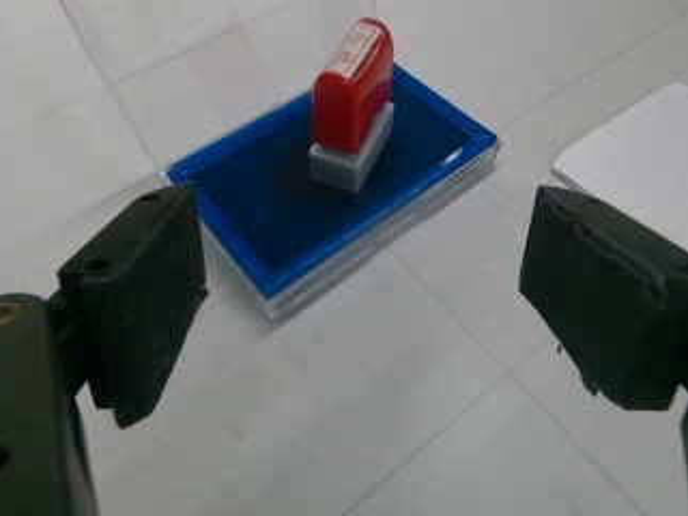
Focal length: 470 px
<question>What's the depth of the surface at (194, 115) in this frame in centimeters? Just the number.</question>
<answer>25.2</answer>
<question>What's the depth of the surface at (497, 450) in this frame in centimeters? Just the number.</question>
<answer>16.4</answer>
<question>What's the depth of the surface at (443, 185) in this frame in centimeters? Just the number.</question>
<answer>21.4</answer>
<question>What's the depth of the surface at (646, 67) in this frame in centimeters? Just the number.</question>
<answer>27.1</answer>
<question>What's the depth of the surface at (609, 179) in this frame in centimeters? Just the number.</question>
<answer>22.4</answer>
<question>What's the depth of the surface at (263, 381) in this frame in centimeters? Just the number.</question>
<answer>17.6</answer>
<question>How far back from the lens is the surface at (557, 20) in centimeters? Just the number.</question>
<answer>29.5</answer>
